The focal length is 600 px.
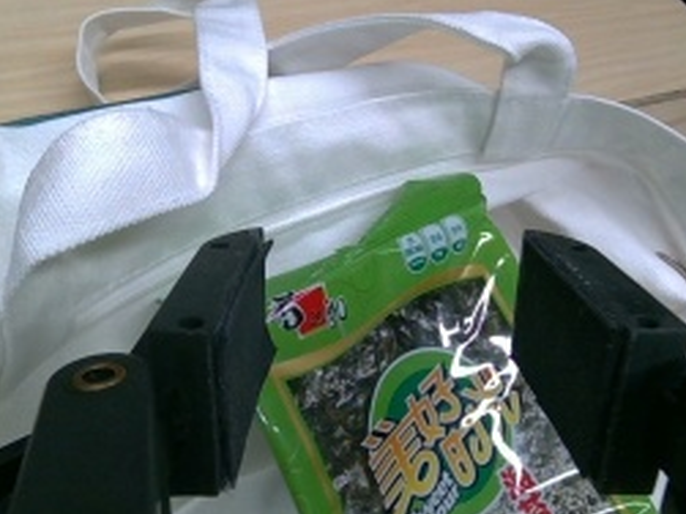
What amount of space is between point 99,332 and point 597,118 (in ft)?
0.561

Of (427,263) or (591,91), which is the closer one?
(427,263)

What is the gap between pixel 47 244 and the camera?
0.113 metres

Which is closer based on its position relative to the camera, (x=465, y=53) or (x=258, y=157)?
(x=258, y=157)

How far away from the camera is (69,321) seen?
0.464 feet

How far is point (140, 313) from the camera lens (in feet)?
0.530

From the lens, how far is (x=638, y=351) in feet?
0.250

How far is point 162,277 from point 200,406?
0.304ft

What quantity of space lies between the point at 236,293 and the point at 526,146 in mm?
156

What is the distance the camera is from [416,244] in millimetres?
180

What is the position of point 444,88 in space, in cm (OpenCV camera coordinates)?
(3.4, -5.7, 20.1)

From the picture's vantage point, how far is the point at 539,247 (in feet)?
0.339

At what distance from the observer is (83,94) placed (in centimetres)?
27.3

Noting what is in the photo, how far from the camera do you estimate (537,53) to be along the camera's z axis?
7.32 inches

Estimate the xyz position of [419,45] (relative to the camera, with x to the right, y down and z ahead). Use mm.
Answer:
(48, -133, 376)

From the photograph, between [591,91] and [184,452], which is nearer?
[184,452]

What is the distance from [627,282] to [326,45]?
0.146m

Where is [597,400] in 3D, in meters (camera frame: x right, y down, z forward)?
(0.036, 0.020, 0.081)

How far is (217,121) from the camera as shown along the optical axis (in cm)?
15.6

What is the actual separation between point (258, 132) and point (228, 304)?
0.100 m

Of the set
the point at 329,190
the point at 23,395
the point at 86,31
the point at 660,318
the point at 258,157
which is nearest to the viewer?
the point at 660,318

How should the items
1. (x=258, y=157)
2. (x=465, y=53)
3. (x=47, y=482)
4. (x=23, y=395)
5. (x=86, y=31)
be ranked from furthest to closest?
(x=465, y=53) → (x=86, y=31) → (x=258, y=157) → (x=23, y=395) → (x=47, y=482)

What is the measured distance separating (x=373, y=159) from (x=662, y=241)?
118 millimetres
